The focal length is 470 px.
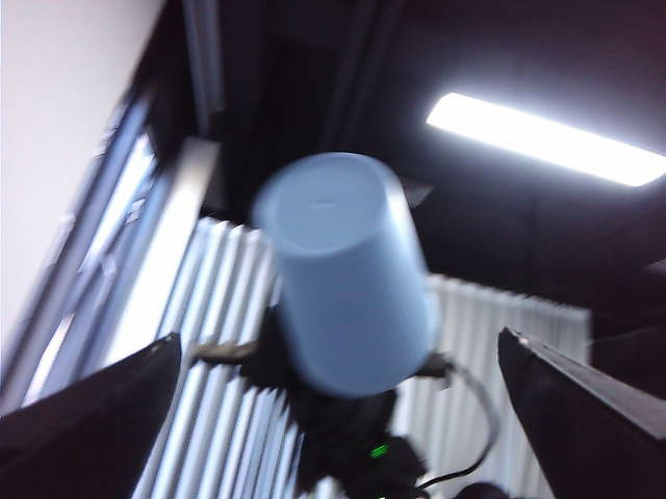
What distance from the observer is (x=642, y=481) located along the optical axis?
0.264ft

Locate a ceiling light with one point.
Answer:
[541,136]

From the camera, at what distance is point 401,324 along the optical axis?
0.237 meters

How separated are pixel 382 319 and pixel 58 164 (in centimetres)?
136.5

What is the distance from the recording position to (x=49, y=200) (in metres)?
1.299

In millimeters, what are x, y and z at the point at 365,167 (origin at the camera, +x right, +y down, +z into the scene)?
(12, -40, 226)

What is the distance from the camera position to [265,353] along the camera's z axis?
336 mm

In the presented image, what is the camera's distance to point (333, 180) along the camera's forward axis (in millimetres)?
228

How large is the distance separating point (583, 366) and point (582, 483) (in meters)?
0.024

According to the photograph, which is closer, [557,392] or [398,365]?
[557,392]

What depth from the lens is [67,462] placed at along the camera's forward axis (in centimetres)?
8.5

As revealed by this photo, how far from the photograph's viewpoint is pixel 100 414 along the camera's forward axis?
94mm

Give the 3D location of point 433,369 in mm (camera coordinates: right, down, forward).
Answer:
(70, 90, 358)

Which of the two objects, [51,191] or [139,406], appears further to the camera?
[51,191]

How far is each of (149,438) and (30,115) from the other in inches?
50.08

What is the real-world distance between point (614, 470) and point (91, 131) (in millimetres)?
1645

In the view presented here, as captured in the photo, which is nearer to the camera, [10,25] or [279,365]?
[279,365]

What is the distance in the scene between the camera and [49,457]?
0.080 m
